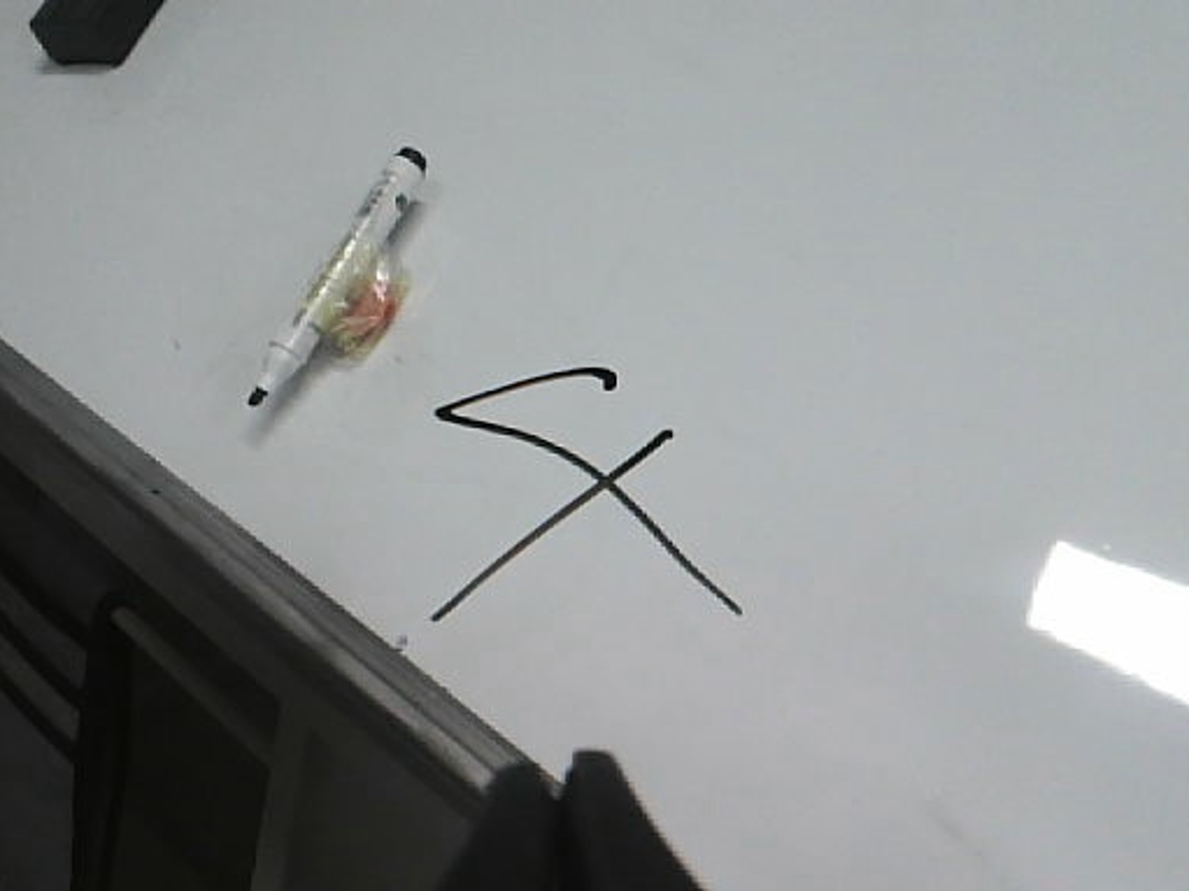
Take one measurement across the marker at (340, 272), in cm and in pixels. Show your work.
Physical size: about 12.9 cm
Edge pixels: (253, 405), (418, 154)
Size in the image = sqrt((418 - 253)^2 + (405 - 154)^2) = 300 px
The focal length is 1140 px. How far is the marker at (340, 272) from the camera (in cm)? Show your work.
Depth = focal length * physical size / size in the image = 1140 * 12.9 / 300 = 49.0 cm
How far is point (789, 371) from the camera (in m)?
0.401
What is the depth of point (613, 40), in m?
0.509
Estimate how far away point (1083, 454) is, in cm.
35.4
